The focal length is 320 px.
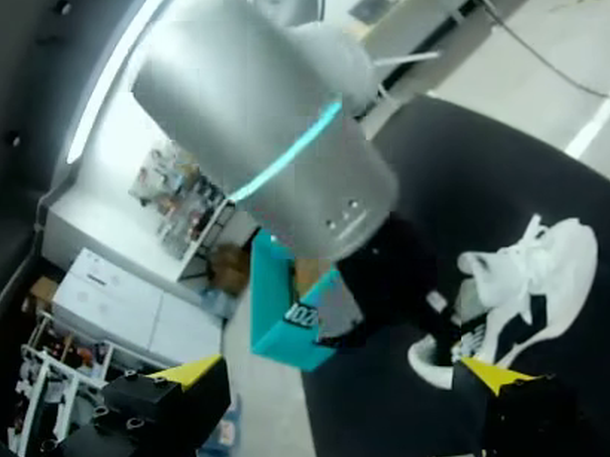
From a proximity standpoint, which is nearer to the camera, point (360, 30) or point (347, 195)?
point (347, 195)

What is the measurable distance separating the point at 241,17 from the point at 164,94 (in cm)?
6.2

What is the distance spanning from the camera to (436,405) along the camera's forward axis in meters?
0.379

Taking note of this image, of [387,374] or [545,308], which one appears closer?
[545,308]

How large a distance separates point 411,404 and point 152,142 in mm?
3450

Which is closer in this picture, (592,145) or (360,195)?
(360,195)

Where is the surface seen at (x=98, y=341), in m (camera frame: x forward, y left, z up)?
(2.335, 1.958, -1.003)

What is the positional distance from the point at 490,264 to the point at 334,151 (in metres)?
0.226

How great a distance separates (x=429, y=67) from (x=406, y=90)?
334 millimetres

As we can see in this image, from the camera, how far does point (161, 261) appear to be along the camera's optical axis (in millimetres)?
3364

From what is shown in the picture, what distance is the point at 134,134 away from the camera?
2.986 metres

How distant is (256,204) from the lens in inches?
7.23

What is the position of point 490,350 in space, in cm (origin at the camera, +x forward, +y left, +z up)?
(29.3, -20.8, -13.9)

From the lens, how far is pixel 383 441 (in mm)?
414

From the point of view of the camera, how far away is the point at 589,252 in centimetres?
26.4

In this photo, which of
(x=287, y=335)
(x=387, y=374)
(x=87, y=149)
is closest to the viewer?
(x=387, y=374)

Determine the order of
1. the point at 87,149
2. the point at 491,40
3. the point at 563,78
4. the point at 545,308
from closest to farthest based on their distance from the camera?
the point at 545,308, the point at 563,78, the point at 491,40, the point at 87,149

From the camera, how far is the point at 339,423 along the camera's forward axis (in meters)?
0.508

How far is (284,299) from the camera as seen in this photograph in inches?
31.76

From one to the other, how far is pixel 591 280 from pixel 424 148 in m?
0.545

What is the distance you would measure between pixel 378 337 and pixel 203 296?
10.279ft

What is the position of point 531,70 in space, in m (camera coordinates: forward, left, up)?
(1.480, -1.449, 1.082)

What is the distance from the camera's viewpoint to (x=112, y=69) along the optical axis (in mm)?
2299
